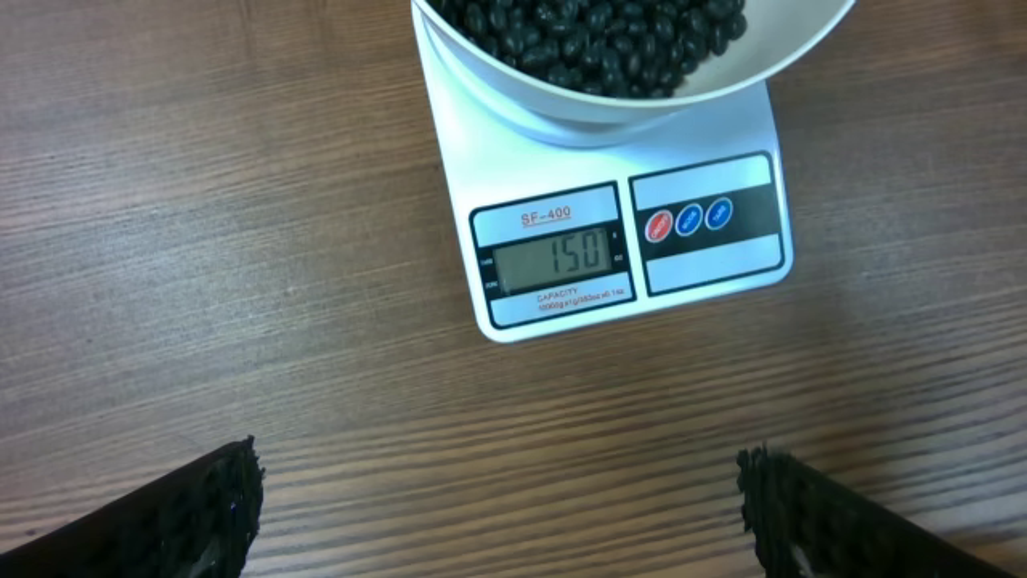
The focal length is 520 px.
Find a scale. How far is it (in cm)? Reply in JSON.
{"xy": [621, 219], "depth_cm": 23.5}
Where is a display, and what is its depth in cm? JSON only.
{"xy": [562, 257], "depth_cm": 23.6}
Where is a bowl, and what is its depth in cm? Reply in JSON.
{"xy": [790, 34], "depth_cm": 17.3}
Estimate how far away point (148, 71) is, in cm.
24.3
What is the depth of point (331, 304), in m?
0.248
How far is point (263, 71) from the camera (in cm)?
24.6
